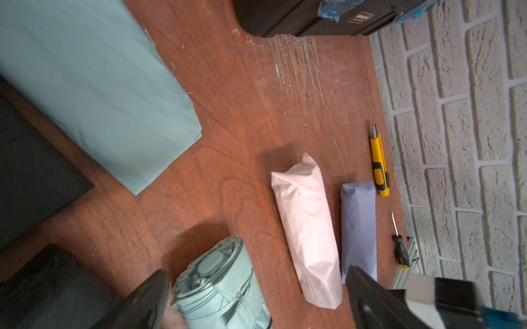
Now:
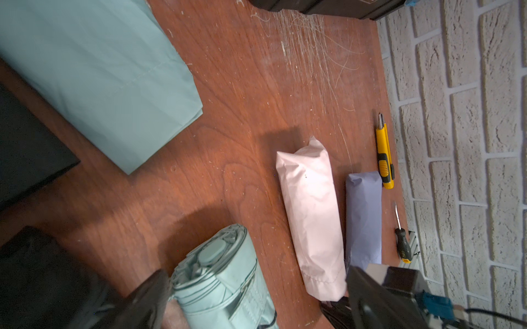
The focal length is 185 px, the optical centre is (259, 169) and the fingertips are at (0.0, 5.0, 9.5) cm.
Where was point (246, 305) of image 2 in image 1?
[242, 312]
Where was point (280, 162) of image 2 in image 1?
[274, 181]
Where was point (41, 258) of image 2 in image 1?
[63, 273]
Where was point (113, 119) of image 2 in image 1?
[123, 148]
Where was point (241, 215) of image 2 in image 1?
[238, 227]
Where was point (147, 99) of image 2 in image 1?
[152, 127]
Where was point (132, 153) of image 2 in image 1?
[140, 177]
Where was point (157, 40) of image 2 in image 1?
[161, 76]
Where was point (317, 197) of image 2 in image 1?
[311, 212]
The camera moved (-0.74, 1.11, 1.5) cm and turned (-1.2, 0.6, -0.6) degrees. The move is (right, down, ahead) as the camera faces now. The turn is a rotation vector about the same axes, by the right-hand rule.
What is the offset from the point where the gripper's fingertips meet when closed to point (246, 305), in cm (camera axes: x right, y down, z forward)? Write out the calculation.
In image 1: (242, 312)
Lens distortion: small
With the camera's turn undone = (242, 312) rotated by (1.2, -0.6, 0.6) degrees = (239, 306)
Parallax in x = 239 − 246 = -7 px, too small to triangulate
Depth ≈ 14.2 cm
Right of the camera ≈ -1.0 cm
Down from the camera ≈ 9.8 cm
From the fingertips = (right, down, depth) − fingertips = (-1.0, 9.8, 14.2) − (0.0, 5.0, 9.5) = (-1.0, 4.8, 4.7) cm
Is that point where the fingertips would close? no
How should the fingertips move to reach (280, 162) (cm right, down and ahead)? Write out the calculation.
In image 1: (274, 181)
Lens distortion: small, but non-square pixels can throw off triangulation
Depth ≈ 19.0 cm
Right of the camera = (x − centre x) × depth / focal length = (280 − 259) × 19.0 / 185 = 2.2 cm
Down from the camera = (y − centre y) × depth / focal length = (162 − 169) × 19.0 / 185 = -0.7 cm
From the fingertips = (right, down, depth) − fingertips = (2.2, -0.7, 19.0) − (0.0, 5.0, 9.5) = (2.2, -5.7, 9.5) cm
Is that point where the fingertips would close? no
